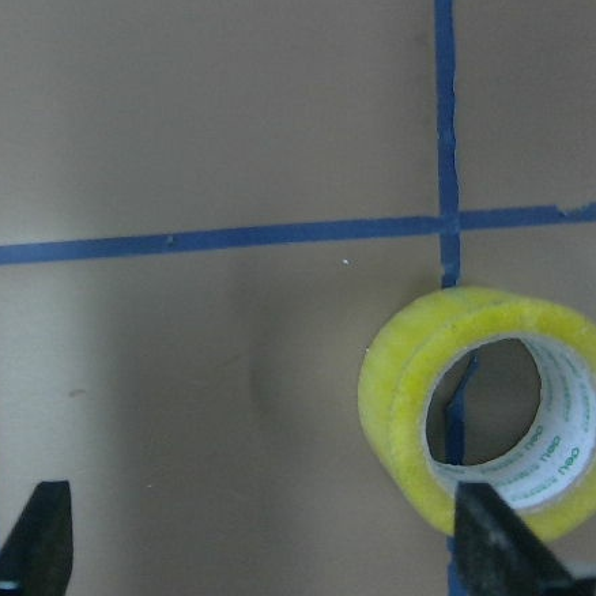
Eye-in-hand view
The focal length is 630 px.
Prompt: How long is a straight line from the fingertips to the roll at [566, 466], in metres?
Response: 0.166 metres

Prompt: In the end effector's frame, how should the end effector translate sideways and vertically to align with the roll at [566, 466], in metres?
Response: right 0.134 metres and down 0.032 metres

